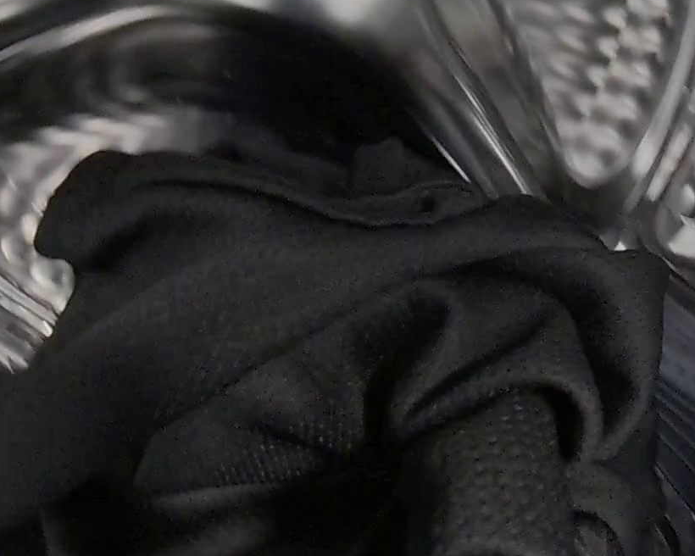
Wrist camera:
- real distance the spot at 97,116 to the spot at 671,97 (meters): 0.310
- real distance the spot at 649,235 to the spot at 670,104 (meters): 0.088
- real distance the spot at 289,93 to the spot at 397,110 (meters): 0.047
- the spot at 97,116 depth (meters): 0.174
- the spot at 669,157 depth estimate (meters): 0.223
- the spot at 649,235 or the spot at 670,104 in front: spot at 670,104
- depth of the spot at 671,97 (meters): 0.208
